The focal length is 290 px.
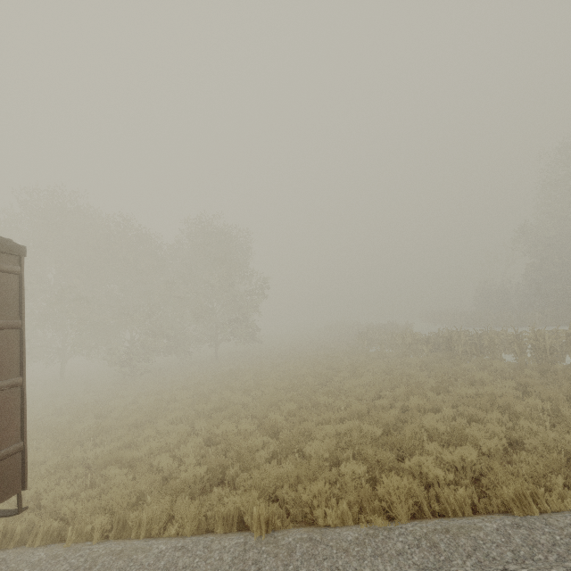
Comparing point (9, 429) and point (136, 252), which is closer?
point (9, 429)

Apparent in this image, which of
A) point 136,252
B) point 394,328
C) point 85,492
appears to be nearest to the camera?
point 85,492

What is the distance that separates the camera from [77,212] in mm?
24281

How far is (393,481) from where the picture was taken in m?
4.97

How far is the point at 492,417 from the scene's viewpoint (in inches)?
283

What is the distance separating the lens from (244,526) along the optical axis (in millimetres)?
5430

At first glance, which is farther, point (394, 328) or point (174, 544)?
point (394, 328)

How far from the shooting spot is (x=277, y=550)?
4180mm

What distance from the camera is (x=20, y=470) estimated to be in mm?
4168

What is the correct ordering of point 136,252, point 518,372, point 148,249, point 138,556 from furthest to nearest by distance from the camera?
point 148,249
point 136,252
point 518,372
point 138,556

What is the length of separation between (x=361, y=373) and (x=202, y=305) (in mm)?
15654

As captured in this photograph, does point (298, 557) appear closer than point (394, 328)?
Yes

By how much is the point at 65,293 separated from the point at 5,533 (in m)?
19.3

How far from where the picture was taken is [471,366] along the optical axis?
46.6 feet

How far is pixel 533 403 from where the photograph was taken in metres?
8.34

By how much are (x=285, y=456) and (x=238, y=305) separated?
21327 millimetres

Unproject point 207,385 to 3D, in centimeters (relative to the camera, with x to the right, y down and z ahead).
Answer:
(-452, 582, 1655)

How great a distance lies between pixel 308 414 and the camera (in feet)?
34.1

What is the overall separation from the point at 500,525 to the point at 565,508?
1301 millimetres

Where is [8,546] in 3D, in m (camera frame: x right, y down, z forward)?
(-5.05, 4.76, 5.21)

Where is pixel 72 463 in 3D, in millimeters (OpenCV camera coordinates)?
(-6032, 5046, 8094)
